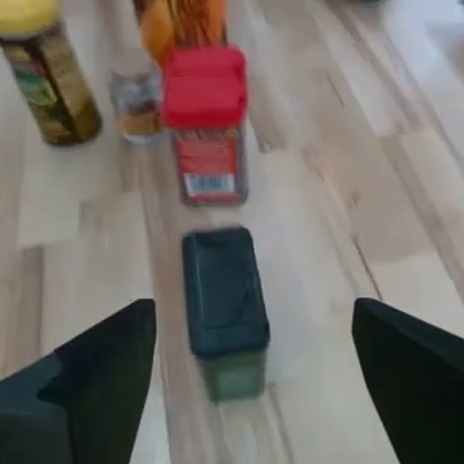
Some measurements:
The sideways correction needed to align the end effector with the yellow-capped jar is 5.0 inches left.
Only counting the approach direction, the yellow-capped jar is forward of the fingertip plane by 7.3 inches.
